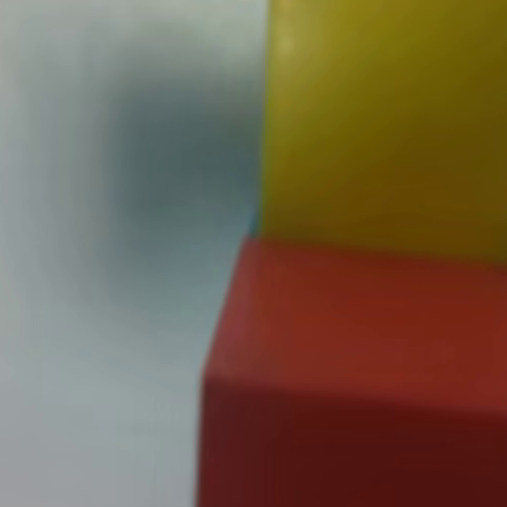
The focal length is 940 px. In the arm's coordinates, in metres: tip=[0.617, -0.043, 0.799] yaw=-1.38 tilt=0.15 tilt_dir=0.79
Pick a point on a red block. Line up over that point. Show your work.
Red block: pixel (396, 405)
Where the gripper would land: (327, 427)
Gap right in the image ≈ 0.008 m
Gap up in the image ≈ 0.013 m
Image right, in the arm's axes = (cos(yaw), sin(yaw)) = (cos(-1.38), sin(-1.38)) = (0.190, -0.982)
Image up, in the arm's axes = (-sin(yaw), cos(yaw)) = (0.982, 0.190)
Move = gap right · image right + gap up · image up = 0.008 · (0.190, -0.982) + 0.013 · (0.982, 0.190) = (0.014, -0.005) m
New position = tip + move = (0.617, -0.043) + (0.014, -0.005) = (0.631, -0.048) m
Length of the move = √(0.014² + (-0.005)²) = 0.015 m
Lined up to begin with (within 0.02 m)? 0.015 < 0.02, so yes
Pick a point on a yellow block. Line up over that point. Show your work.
Yellow block: pixel (421, 72)
Where the gripper would land: (327, 427)
Gap right in the image ≈ 0.011 m
Gap up in the image ≈ 0.043 m
Image right, in the arm's axes = (cos(yaw), sin(yaw)) = (cos(-1.38), sin(-1.38)) = (0.190, -0.982)
Image up, in the arm's axes = (-sin(yaw), cos(yaw)) = (0.982, 0.190)
Move = gap right · image right + gap up · image up = 0.011 · (0.190, -0.982) + 0.043 · (0.982, 0.190) = (0.044, -0.003) m
New position = tip + move = (0.617, -0.043) + (0.044, -0.003) = (0.661, -0.046) m
Length of the move = √(0.044² + (-0.003)²) = 0.044 m
Lined up to begin with (within 0.02 m)? 0.044 ≥ 0.02, so no
